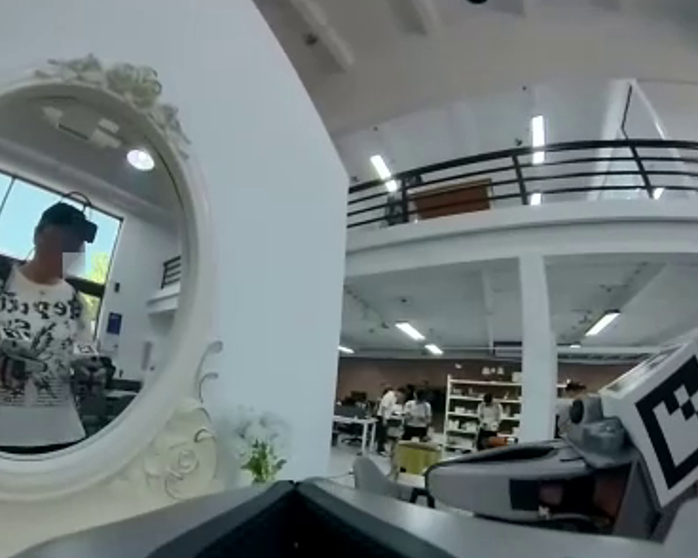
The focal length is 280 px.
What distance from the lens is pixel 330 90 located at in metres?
4.148

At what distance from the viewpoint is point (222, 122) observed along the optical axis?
1.930 ft

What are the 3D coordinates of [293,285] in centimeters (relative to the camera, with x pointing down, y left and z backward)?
(1.6, 15.3, -78.6)

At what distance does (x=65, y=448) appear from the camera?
0.230 metres

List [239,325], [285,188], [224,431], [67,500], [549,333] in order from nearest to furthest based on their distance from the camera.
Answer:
[67,500] < [224,431] < [239,325] < [285,188] < [549,333]

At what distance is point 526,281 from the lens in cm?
233.6

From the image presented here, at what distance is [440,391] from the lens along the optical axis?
16.838ft

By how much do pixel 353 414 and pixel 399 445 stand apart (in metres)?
1.869

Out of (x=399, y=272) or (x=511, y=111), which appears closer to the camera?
(x=399, y=272)

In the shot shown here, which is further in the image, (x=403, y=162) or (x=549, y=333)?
(x=403, y=162)

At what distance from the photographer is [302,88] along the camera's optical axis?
3.342 feet

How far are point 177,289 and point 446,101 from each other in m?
4.704

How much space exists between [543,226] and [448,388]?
3.538m

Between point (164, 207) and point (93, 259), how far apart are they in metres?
0.157

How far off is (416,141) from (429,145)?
0.740 ft

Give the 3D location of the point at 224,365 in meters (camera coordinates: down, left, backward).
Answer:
(0.166, 0.244, -0.510)

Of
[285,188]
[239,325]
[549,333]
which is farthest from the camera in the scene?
[549,333]

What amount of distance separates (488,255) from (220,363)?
2656 mm

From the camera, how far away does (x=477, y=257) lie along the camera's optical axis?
8.794 ft

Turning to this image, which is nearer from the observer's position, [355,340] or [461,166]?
[461,166]

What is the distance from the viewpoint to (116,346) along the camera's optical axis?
34.4 centimetres

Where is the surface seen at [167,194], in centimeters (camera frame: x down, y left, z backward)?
(-16.7, 31.8, -46.1)

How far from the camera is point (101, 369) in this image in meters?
0.315
